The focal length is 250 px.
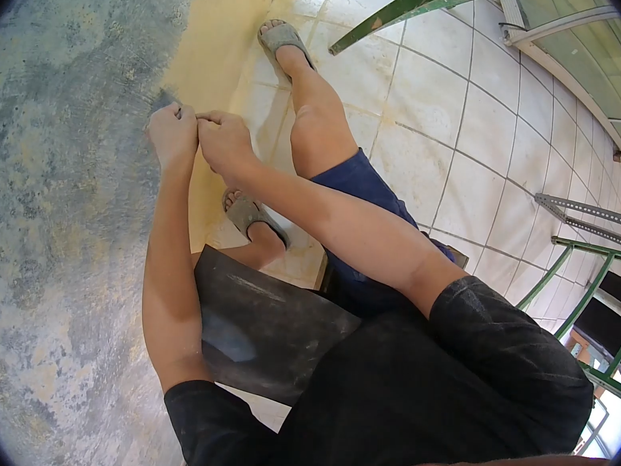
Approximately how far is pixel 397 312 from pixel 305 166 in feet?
0.770

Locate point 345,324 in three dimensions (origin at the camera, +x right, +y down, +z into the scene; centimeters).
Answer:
(5.7, 14.7, 37.6)

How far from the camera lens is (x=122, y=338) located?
1.240ft

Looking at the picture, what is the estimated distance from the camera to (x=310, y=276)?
0.888m

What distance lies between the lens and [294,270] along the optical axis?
2.826 feet

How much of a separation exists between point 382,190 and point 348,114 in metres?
0.499

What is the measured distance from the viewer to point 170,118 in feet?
0.908

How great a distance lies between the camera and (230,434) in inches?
7.64

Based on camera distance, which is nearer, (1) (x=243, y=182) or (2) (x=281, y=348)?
(1) (x=243, y=182)

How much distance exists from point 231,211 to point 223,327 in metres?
0.471

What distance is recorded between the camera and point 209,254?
30.7cm

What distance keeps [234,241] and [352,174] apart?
63.0 centimetres

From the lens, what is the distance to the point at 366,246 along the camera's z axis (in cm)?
29.3

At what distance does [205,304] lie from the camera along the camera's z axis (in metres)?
0.312

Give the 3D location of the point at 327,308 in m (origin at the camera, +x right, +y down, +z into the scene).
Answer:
(0.028, 0.122, 0.382)

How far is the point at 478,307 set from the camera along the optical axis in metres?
0.204

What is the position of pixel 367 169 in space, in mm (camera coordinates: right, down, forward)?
(78, -87, 325)

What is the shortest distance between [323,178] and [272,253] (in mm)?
406

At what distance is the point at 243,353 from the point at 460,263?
0.499m
